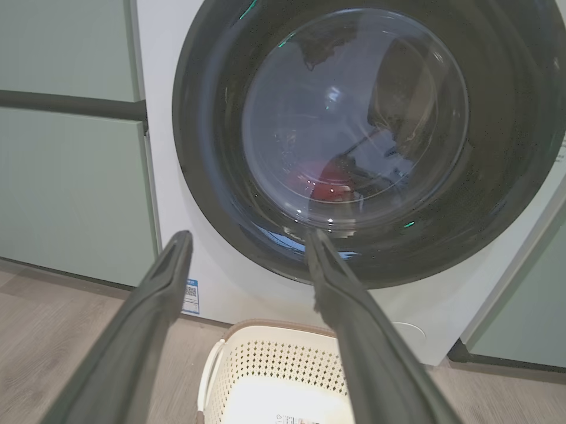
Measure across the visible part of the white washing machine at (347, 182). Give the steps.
True size ~ 60.7 cm
Endpoints: (154, 182), (559, 182)
Size in the image = 559 - 154 = 405 px
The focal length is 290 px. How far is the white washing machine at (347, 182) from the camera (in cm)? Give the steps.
Distance = focal length * true size / size in the image = 290 * 60.7 / 405 = 43.5 cm
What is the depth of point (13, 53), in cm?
44.5
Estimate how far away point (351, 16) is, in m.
0.343
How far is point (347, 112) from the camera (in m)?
0.412
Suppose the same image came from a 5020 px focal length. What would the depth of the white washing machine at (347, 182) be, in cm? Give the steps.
Distance = focal length * true size / size in the image = 5020 * 60.7 / 405 = 752.4 cm
